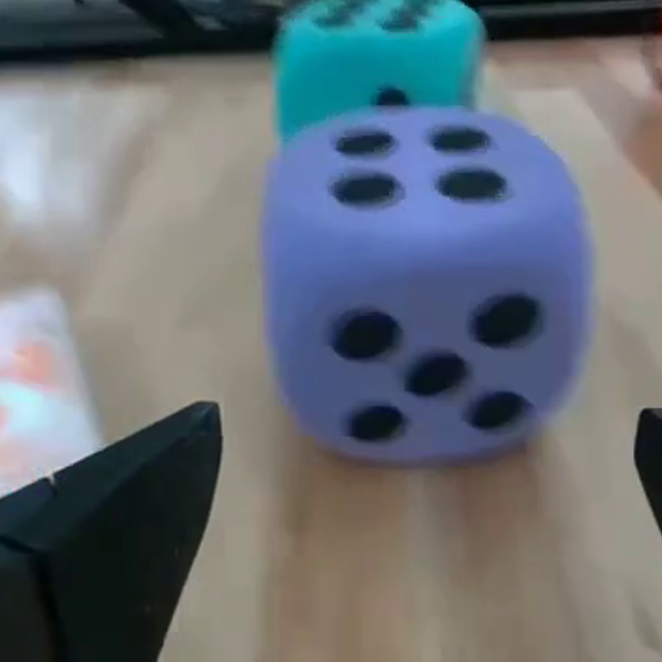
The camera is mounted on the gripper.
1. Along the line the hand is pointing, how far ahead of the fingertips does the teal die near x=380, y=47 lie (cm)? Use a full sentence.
The forward distance from the fingertips along the tool axis to the teal die near x=380, y=47 is 16.1 cm.
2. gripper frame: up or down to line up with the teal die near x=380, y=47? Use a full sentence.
In the end effector's frame, the vertical direction toward the teal die near x=380, y=47 is up.
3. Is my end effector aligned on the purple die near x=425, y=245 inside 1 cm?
Nope
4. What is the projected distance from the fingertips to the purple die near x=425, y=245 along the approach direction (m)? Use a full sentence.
To be level with the purple die near x=425, y=245, the gripper must still advance 0.038 m.
